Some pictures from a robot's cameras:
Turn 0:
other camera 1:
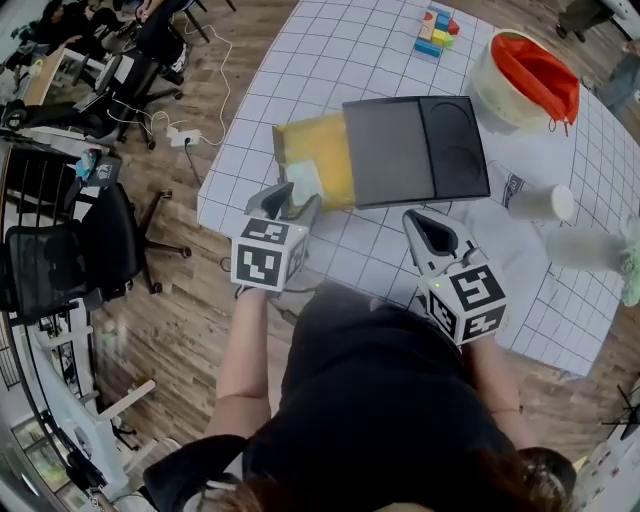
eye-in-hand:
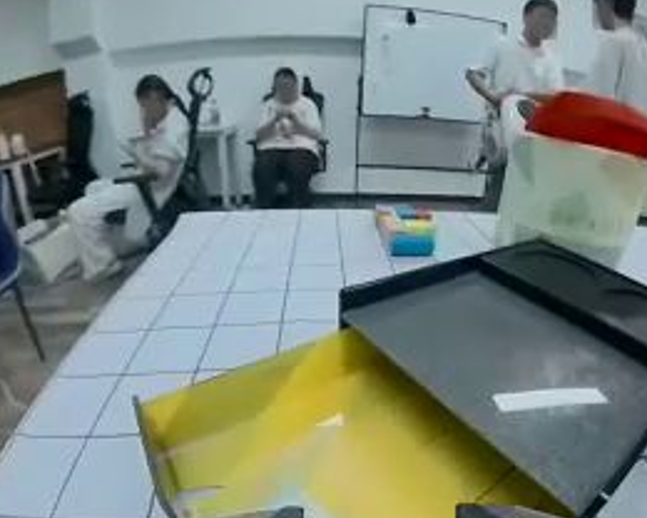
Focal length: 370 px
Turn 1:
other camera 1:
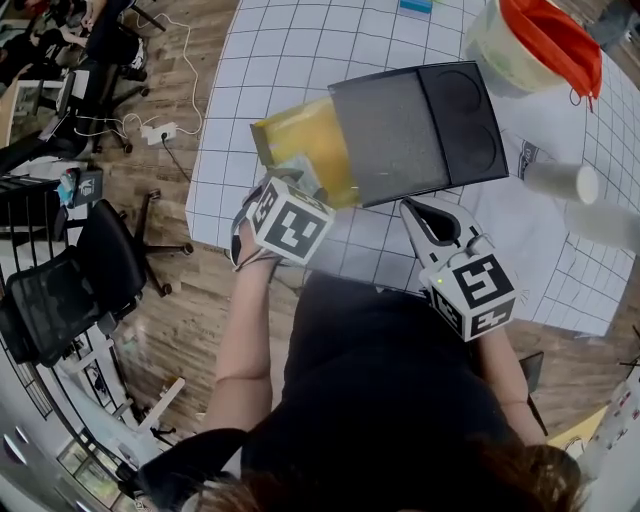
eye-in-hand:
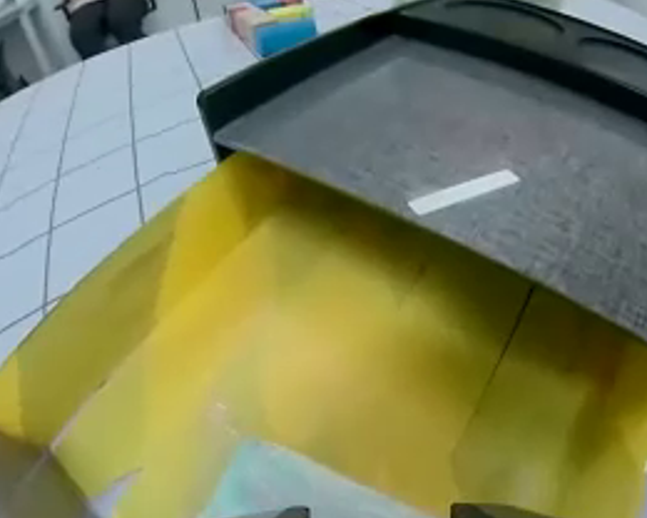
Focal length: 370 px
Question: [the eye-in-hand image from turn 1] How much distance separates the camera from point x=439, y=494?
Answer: 0.1 meters.

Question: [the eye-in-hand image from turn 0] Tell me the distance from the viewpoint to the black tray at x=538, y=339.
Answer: 0.2 meters.

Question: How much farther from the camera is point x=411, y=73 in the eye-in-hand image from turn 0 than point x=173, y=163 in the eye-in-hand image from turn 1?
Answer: 2.8 meters.

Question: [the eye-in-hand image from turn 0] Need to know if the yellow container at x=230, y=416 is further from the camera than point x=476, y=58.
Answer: No.

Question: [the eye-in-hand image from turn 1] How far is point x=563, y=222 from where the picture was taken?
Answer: 0.1 meters.

